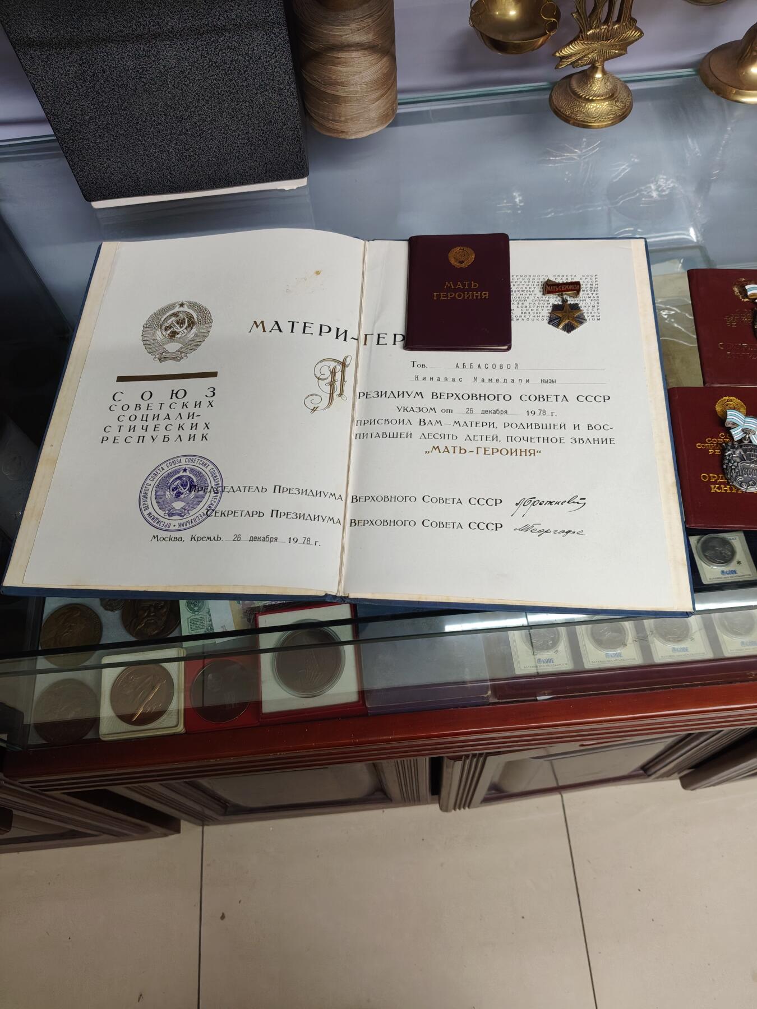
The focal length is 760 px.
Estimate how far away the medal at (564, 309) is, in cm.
54.1
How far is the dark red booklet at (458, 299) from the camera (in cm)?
55.1
